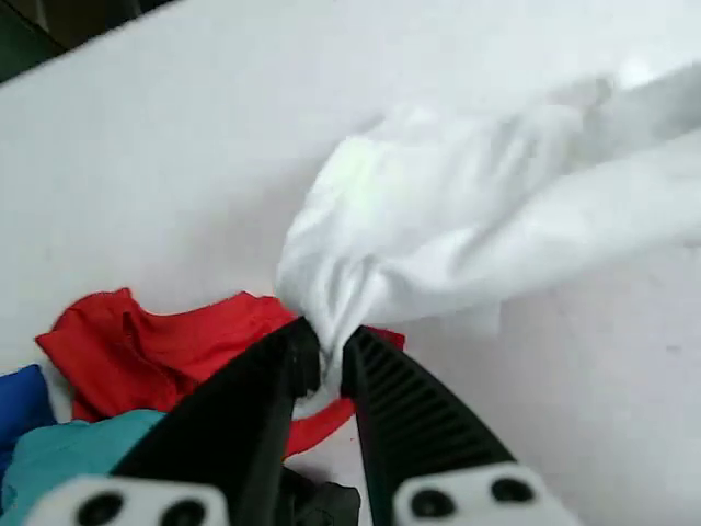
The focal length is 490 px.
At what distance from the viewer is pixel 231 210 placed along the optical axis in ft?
1.21

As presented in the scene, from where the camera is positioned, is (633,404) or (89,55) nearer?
(633,404)

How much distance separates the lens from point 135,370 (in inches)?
14.20

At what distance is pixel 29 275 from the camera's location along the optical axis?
0.40 meters

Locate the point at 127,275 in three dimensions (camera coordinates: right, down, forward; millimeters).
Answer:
(-170, 10, 379)

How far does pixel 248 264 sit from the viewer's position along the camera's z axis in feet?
1.17

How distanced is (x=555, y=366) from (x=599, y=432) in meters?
0.04

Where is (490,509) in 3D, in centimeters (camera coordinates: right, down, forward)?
(2.0, 3.6, 7.2)

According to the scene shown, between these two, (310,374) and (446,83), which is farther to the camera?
(446,83)

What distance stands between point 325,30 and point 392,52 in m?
0.06

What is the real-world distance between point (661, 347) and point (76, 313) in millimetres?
401

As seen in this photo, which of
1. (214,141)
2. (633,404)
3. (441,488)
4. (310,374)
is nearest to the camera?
(441,488)

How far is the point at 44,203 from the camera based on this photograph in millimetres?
408

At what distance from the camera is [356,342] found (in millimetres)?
124

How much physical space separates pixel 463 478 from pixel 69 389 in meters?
0.38

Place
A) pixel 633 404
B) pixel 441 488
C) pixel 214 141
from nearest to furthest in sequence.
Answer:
pixel 441 488, pixel 633 404, pixel 214 141

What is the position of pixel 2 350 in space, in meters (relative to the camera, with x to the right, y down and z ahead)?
(-0.276, 0.070, 0.393)

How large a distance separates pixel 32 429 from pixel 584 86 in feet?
1.50

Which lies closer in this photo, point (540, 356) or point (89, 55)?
point (540, 356)

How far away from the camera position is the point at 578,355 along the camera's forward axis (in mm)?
302

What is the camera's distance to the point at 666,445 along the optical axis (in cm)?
28.3

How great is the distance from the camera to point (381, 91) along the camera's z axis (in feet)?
1.18

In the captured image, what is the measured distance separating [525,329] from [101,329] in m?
0.30
